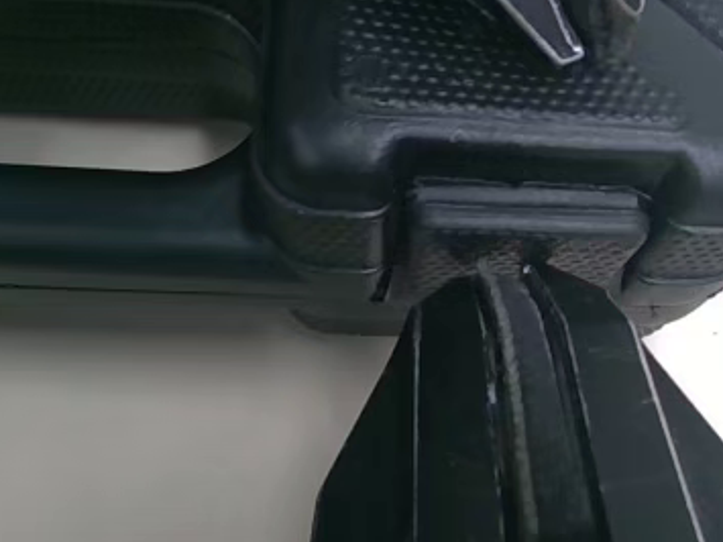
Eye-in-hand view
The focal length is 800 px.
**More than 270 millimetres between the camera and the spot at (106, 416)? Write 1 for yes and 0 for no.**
0

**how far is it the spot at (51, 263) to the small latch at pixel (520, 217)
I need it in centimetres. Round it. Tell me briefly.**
The distance from the spot at (51, 263) to the small latch at pixel (520, 217) is 5 centimetres.

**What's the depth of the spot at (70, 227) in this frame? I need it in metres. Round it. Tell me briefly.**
Measured from the camera, the spot at (70, 227) is 0.10 metres away.

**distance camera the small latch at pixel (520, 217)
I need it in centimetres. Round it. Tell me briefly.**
The small latch at pixel (520, 217) has a depth from the camera of 9 centimetres.

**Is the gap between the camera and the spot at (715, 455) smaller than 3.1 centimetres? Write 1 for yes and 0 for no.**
0

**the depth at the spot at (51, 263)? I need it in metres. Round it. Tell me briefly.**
The distance between the lens and the spot at (51, 263) is 0.10 metres.

